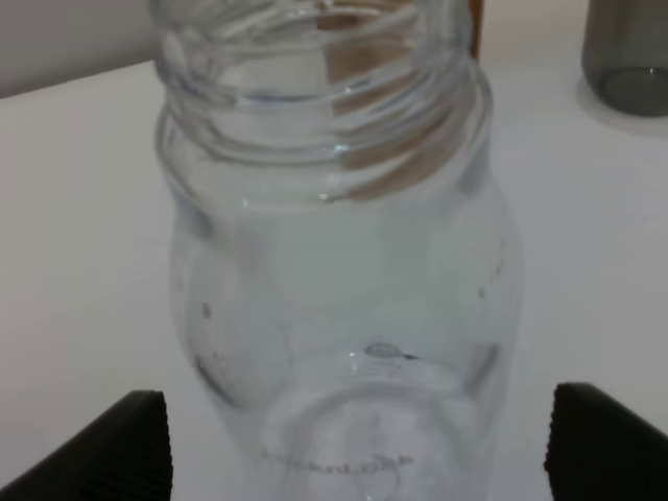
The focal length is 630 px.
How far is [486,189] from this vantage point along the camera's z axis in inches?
10.73

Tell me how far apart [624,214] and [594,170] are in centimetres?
3.0

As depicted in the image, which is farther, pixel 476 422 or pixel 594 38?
pixel 594 38

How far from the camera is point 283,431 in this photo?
0.202m

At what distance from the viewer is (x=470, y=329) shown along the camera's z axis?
222 millimetres

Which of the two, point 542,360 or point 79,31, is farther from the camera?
point 79,31

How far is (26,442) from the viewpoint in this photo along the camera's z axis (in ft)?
0.682

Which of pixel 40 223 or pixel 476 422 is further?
pixel 40 223

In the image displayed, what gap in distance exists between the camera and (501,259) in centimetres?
24.3

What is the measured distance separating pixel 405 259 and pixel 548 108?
12.2 cm

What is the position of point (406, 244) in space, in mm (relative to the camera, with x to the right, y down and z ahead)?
(29, -1, 254)

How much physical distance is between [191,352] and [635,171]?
0.640 feet

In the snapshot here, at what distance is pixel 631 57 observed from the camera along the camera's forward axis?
294 mm

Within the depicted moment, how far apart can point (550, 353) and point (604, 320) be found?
2.3 cm

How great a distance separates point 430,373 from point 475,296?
0.037m

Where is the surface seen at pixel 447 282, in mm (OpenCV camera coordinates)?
(43, 14, 238)

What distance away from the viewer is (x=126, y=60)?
0.420 meters

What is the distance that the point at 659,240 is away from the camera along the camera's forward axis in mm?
239

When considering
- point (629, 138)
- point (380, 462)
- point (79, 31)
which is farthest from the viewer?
point (79, 31)

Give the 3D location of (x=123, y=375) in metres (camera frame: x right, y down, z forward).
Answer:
(-0.073, 0.045, 0.223)

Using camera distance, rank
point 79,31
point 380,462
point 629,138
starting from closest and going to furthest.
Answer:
1. point 380,462
2. point 629,138
3. point 79,31

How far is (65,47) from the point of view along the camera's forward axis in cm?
40.3

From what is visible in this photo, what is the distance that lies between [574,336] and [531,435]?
0.041 meters
